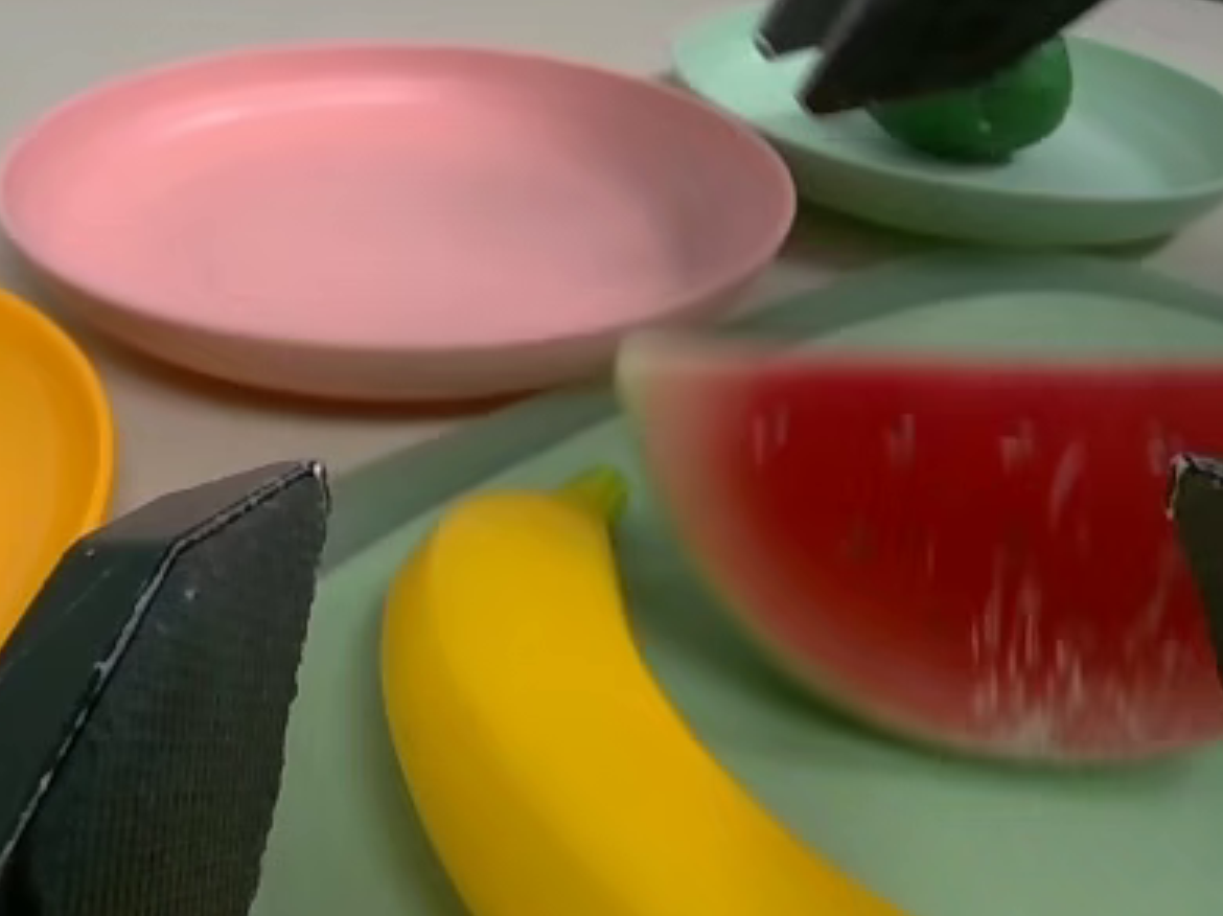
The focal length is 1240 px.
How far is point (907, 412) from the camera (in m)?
0.180
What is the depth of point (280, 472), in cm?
9.4
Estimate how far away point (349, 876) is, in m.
0.162
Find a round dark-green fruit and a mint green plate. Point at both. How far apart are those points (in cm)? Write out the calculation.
Round dark-green fruit: at (986, 123), depth ≈ 38.5 cm
Mint green plate: at (1146, 152), depth ≈ 42.4 cm
Offset in the image plane ≈ 6.6 cm
Depth offset = 42.4 - 38.5 = 3.9 cm
Straight-line distance = √(offset in the image plane² + depth offset²) = √(6.6² + 3.9²) = 7.7 cm
